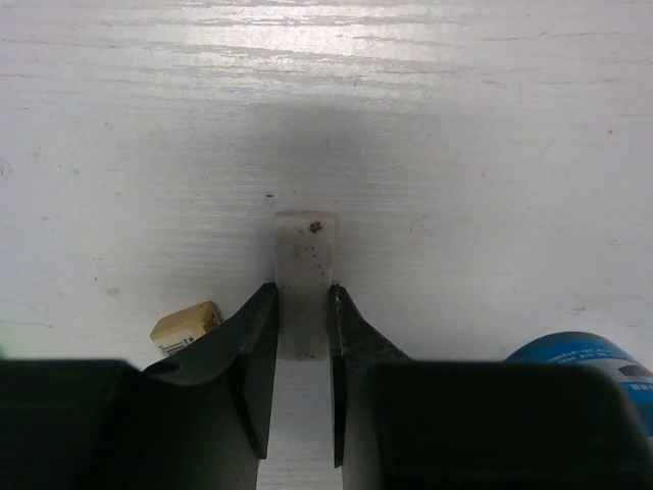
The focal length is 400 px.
**Question:** Identify the one closer to the camera: the surface at (616, 247) or the surface at (612, 20).
**Answer:** the surface at (612, 20)

**Question:** Work out how far the surface at (396, 166) is from the camera's viewpoint.
**Answer:** 0.137 metres

**Question:** What's the z-distance of the surface at (109, 161) from the camera?
**Answer:** 0.134 metres

**Question:** Looking at this photo, what's the depth of the surface at (91, 294)?
**Answer:** 0.151 metres

**Question:** Give the depth of the surface at (83, 342) relative to the camera.
**Answer:** 0.158 metres

